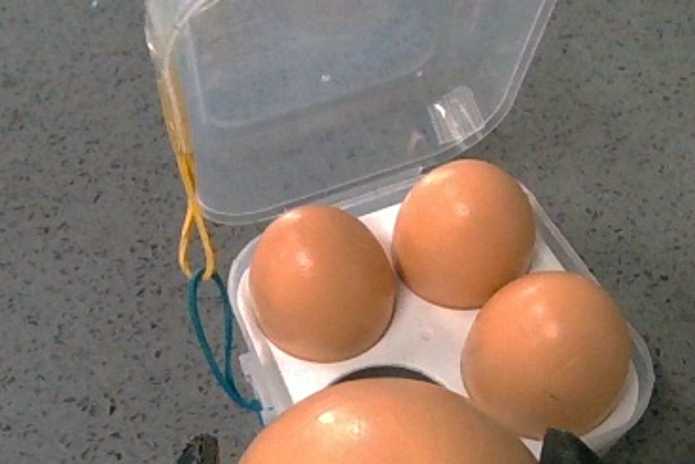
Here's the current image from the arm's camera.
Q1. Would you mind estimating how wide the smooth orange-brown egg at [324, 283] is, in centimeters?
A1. 4.1

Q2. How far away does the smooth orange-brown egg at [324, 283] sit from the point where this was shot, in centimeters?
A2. 20.0

